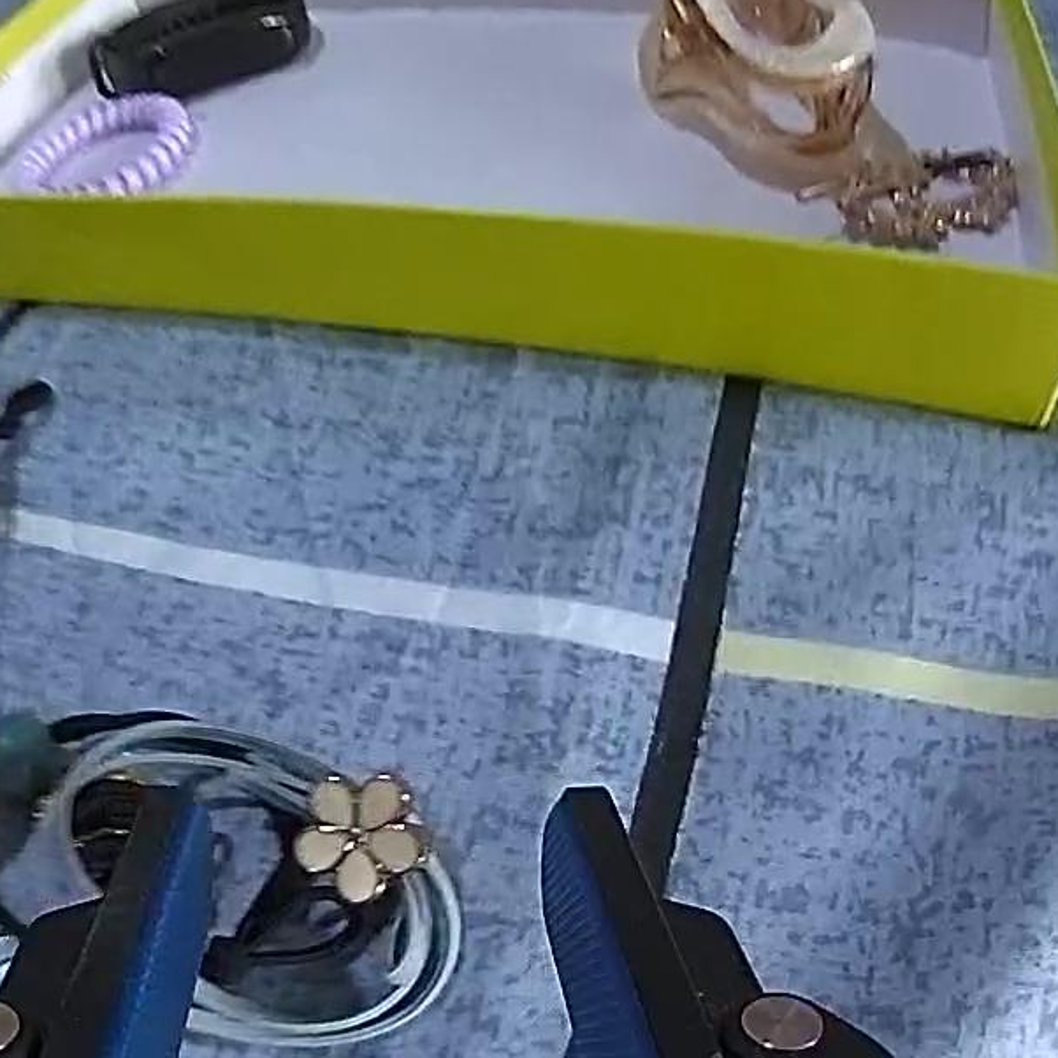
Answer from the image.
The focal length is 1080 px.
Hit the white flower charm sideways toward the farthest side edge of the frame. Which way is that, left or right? Right
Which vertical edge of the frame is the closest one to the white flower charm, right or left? Left
